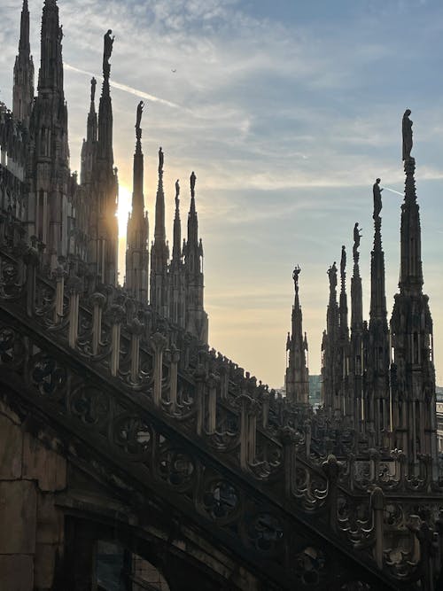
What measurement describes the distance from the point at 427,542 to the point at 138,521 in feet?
8.77

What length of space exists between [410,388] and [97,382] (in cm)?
1389

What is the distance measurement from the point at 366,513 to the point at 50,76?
584 inches

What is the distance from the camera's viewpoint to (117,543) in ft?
24.1

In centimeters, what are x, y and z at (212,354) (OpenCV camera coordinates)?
(-34, 214, 2738)

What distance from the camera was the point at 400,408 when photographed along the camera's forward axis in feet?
65.3

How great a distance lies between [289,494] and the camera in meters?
7.20

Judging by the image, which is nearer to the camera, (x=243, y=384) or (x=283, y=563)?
(x=283, y=563)

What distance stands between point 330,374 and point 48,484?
3947 centimetres

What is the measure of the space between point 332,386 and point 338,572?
1424 inches

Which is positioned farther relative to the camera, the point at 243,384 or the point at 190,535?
the point at 243,384

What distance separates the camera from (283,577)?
6.98 m

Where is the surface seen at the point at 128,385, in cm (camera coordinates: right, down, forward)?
(-92, 89, 747)

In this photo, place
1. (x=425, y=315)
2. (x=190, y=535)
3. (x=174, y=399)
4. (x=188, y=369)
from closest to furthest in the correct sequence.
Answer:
(x=190, y=535), (x=174, y=399), (x=188, y=369), (x=425, y=315)

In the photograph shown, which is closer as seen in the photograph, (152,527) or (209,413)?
(152,527)

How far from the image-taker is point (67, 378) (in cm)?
740

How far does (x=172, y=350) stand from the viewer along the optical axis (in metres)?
10.3

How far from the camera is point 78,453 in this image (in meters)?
7.27

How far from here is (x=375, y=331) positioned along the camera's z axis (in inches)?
1075

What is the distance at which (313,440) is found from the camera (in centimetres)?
2189

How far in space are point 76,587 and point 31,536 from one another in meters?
0.72

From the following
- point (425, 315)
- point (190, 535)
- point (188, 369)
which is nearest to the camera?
point (190, 535)

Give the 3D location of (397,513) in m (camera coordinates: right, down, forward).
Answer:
(2.82, 3.49, 12.15)
